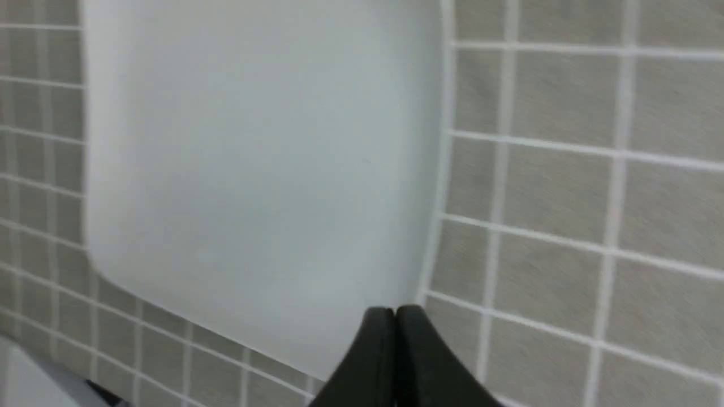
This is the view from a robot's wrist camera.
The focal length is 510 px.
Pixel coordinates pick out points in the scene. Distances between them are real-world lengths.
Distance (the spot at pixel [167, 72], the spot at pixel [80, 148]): 113 mm
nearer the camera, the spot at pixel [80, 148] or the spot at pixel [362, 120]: the spot at pixel [362, 120]
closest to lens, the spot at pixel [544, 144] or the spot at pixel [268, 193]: the spot at pixel [544, 144]
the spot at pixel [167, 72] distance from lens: 328 mm
